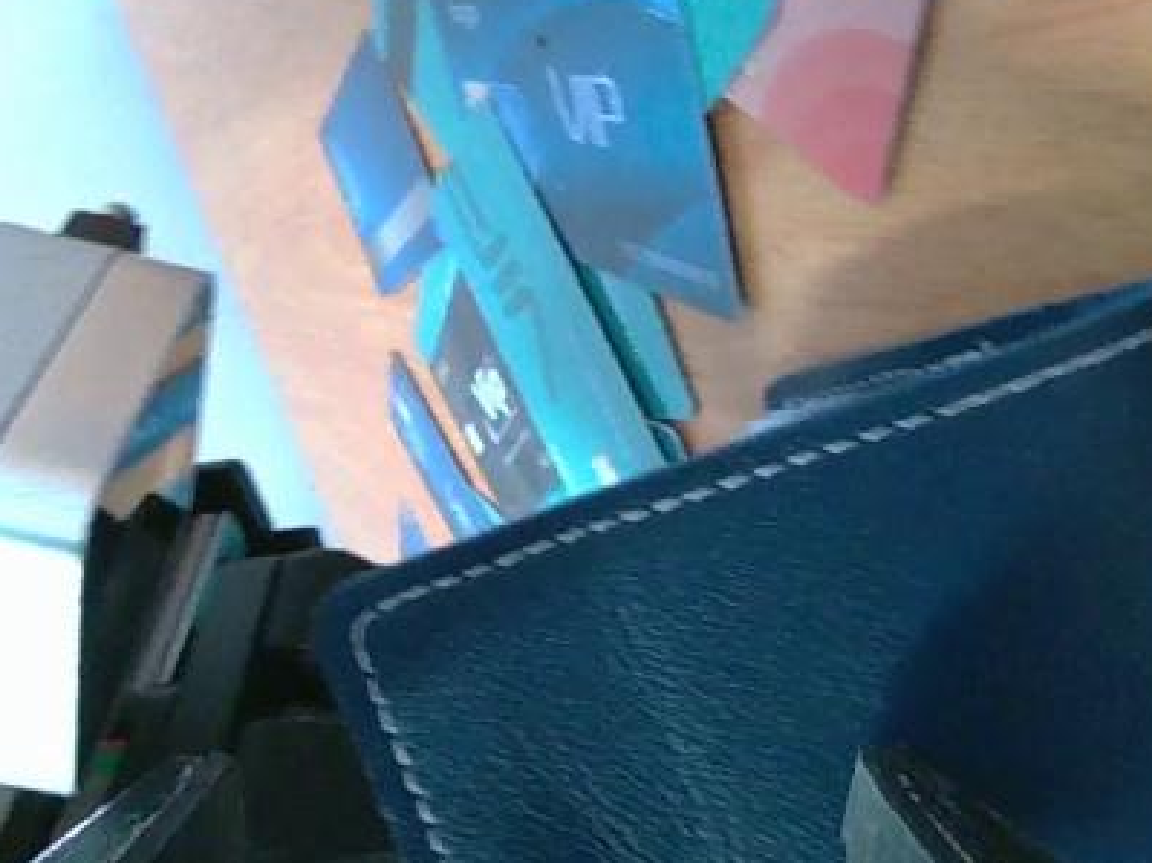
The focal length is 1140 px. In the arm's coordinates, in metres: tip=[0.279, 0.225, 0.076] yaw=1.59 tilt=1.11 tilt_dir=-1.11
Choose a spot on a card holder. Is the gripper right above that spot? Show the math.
Card holder: at (985, 552)
Where the gripper would land: (1110, 514)
Error right in the image ≈ 0.004 m
Error up in the image ≈ 0.020 m (measured parallel to the ground, though from here the point appears below the landing spot)
Image right, in the arm's axes = (cos(yaw), sin(yaw)) = (cos(1.59), sin(1.59)) = (-0.019, 1.000)
Image up, in the arm's axes = (-sin(yaw), cos(yaw)) = (-1.000, -0.019)
Move = error right * image right + error up * image up = 0.004 * (-0.019, 1.000) + 0.020 * (-1.000, -0.019) = (-0.020, 0.004) m
Goal = tip + move = (0.279, 0.225) + (-0.020, 0.004) = (0.259, 0.229) m
Distance to move = sqrt((-0.020)^2 + 0.004^2) = 0.02040 m
Lined up (within 0.02 m)? 0.02040 >= 0.02, so no
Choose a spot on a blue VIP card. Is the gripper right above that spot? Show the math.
Blue VIP card: at (567, 33)
Where the gripper would land: (1110, 514)
Error right in the image ≈ -0.105 m
Error up in the image ≈ 0.002 m
Image right, in the arm's axes = (cos(yaw), sin(yaw)) = (cos(1.59), sin(1.59)) = (-0.019, 1.000)
Image up, in the arm's axes = (-sin(yaw), cos(yaw)) = (-1.000, -0.019)
Move = error right * image right + error up * image up = -0.105 * (-0.019, 1.000) + 0.002 * (-1.000, -0.019) = (0.000, -0.105) m
Goal = tip + move = (0.279, 0.225) + (0.000, -0.105) = (0.279, 0.120) m
Distance to move = sqrt(0.000^2 + (-0.105)^2) = 0.105 m
Lined up (within 0.02 m)? 0.105 >= 0.02, so no
